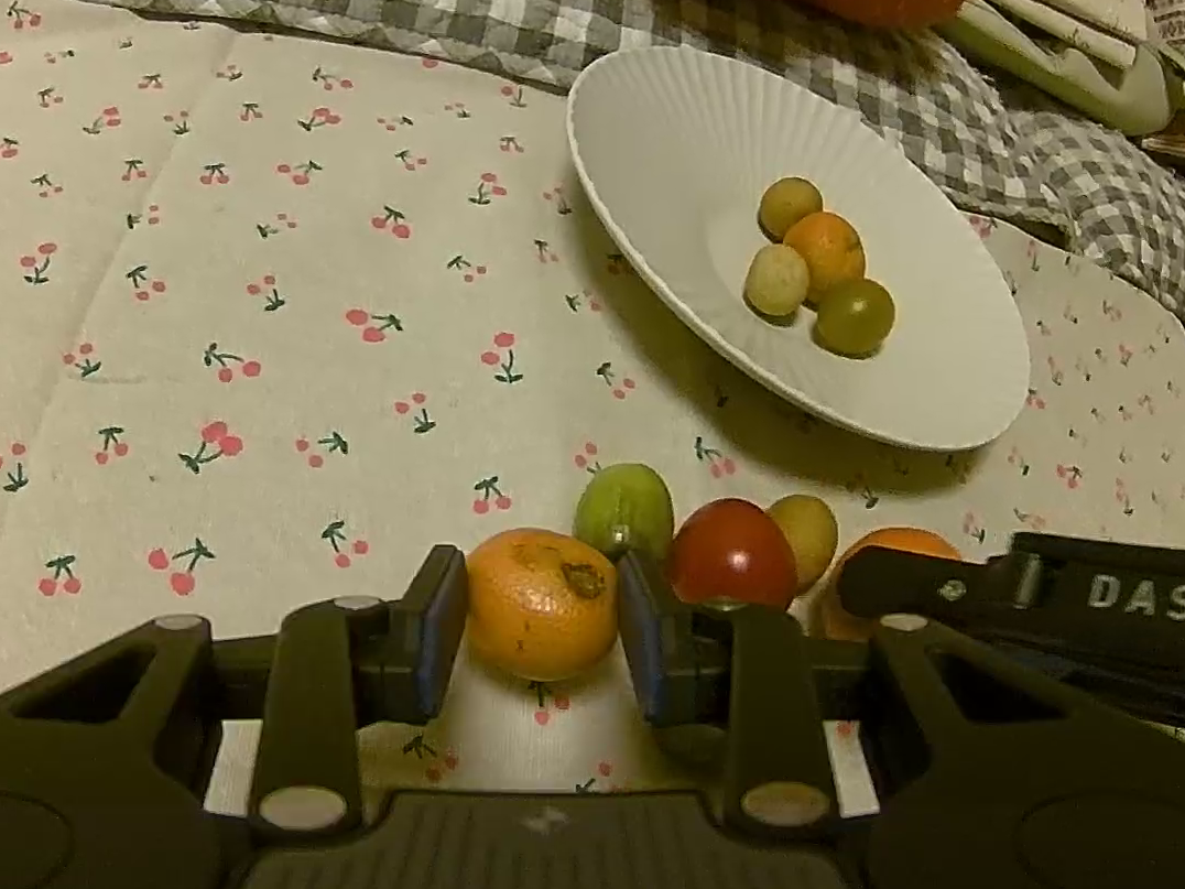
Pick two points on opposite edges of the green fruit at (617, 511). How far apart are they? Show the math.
True span ≈ 2.6 cm
Edges: (576, 511), (673, 511)
Span in the image = 673 - 576 = 97 px
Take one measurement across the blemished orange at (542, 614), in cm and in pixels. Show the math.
True span ≈ 3.2 cm
Edges: (542, 530), (542, 681)
Span in the image = 681 - 530 = 151 px
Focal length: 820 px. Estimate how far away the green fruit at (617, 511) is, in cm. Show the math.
Depth = focal length × true span / span in the image = 820 × 2.6 / 97 = 22.0 cm
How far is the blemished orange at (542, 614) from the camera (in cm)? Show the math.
Depth = focal length × true span / span in the image = 820 × 3.2 / 151 = 17.4 cm
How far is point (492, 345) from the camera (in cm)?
25.9
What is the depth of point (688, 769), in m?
0.190
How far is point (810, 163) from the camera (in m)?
0.365
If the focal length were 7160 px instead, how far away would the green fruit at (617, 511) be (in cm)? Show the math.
Depth = focal length × true span / span in the image = 7160 × 2.6 / 97 = 191.9 cm
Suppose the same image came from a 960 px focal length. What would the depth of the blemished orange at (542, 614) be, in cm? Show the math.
Depth = focal length × true span / span in the image = 960 × 3.2 / 151 = 20.3 cm
